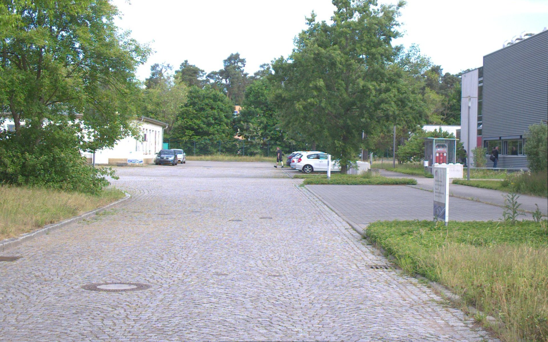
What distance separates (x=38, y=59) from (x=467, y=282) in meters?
18.2

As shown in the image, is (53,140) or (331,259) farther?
(53,140)

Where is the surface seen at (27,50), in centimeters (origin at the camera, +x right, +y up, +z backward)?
(-736, 349, -2942)

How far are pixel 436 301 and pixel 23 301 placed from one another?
441 cm

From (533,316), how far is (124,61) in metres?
20.5

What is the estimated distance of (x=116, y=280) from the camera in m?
12.0

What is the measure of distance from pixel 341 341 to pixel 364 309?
172 cm

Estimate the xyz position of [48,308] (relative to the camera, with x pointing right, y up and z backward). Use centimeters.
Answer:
(-226, -142, -988)

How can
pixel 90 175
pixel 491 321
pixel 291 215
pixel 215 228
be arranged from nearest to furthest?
pixel 491 321 → pixel 215 228 → pixel 291 215 → pixel 90 175

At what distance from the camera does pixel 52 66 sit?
27.3 metres

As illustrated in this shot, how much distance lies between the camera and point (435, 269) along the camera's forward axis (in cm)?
1254

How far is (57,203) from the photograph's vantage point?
21831 millimetres

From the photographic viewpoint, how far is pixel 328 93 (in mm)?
57581

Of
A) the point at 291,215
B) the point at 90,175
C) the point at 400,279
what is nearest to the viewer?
the point at 400,279

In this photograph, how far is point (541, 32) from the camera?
2619 inches

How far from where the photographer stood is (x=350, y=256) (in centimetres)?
1537

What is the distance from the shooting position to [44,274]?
1231 cm

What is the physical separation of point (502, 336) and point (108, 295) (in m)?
4.42

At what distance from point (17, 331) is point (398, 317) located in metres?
3.55

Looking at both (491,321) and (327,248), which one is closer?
(491,321)

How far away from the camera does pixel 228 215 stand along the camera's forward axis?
23.3 metres

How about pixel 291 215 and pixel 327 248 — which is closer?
pixel 327 248

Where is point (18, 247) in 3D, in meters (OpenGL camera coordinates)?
(-4.03, -1.26, -15.55)
